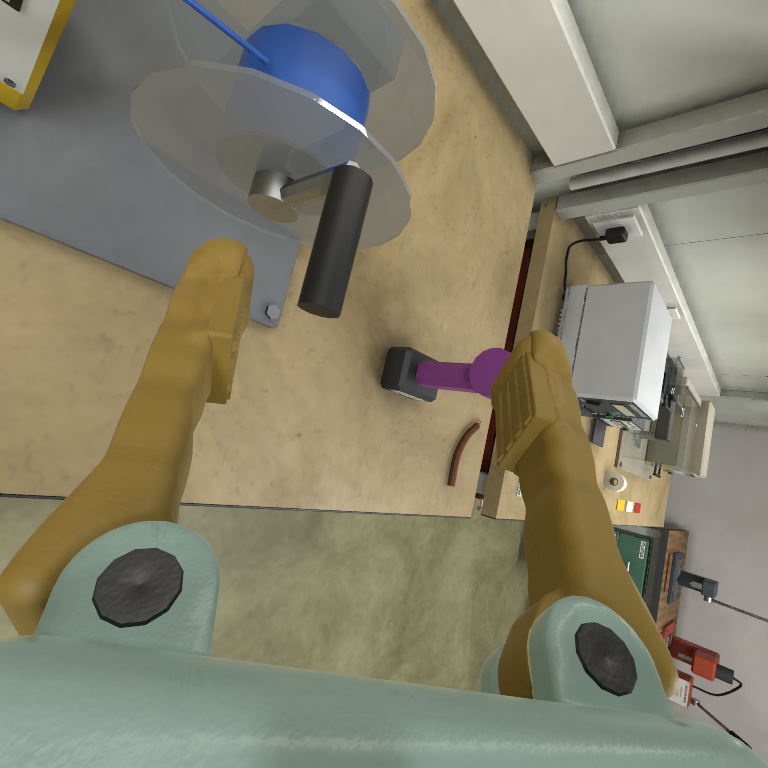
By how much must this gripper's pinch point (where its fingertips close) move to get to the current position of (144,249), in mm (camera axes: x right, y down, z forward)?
(-200, -95, 225)

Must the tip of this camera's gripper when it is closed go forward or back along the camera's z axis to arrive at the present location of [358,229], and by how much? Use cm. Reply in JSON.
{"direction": "forward", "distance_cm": 8.2}

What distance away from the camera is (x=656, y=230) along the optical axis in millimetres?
990

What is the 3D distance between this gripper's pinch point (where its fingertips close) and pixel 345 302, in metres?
0.418

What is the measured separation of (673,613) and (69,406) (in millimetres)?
3312

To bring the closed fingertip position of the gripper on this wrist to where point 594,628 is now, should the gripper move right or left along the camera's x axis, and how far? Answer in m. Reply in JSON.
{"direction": "right", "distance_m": 0.032}

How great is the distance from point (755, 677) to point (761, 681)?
0.090 feet

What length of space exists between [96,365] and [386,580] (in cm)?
185.7

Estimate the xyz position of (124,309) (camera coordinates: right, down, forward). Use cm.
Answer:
(-22.0, -6.3, 36.5)

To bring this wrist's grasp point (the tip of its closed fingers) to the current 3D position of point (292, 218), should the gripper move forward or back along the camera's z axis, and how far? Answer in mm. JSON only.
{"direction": "forward", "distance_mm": 142}

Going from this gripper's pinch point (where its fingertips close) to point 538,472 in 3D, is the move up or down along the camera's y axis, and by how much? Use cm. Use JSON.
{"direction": "down", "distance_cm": 3.8}

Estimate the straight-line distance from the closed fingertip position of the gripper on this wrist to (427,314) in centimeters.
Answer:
53.9

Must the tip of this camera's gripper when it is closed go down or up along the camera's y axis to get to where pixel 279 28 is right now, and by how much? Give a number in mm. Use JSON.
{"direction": "up", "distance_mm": 182}

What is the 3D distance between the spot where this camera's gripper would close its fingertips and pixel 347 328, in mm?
418

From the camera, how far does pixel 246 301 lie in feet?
0.399

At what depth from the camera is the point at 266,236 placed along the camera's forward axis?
1.444 feet

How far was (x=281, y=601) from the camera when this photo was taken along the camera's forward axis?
154.4 cm

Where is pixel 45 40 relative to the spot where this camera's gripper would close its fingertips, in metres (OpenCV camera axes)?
(-0.175, -0.161, 0.089)

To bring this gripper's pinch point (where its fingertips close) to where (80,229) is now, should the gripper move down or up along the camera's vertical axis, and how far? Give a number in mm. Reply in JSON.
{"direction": "up", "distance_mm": 100}

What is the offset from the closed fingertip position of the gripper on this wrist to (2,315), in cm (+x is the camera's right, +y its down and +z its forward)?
(-27.4, -3.2, 17.5)
